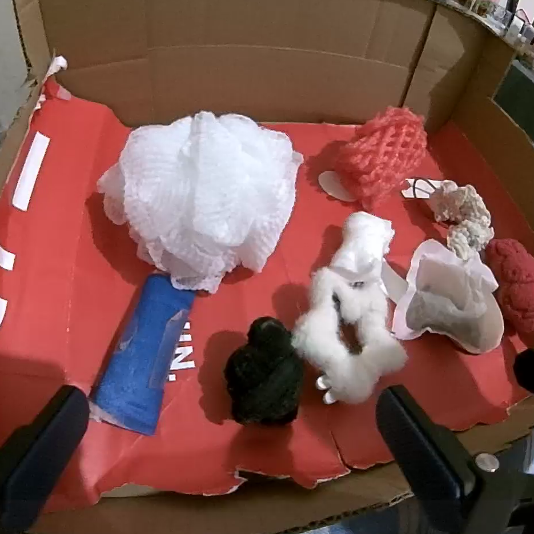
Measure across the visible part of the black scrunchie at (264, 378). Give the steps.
True size ≈ 3.3 cm
Opposite edges: (224, 371), (304, 371)
Apparent size = 304 − 224 = 80 px
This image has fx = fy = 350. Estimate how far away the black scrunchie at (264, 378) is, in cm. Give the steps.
Depth = focal length × true size / apparent size = 350 × 3.3 / 80 = 14.4 cm
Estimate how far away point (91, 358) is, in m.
0.151
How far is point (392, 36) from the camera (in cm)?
19.6
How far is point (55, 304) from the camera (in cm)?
15.1
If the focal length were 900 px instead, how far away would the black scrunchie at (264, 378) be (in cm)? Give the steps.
Depth = focal length × true size / apparent size = 900 × 3.3 / 80 = 37.1 cm
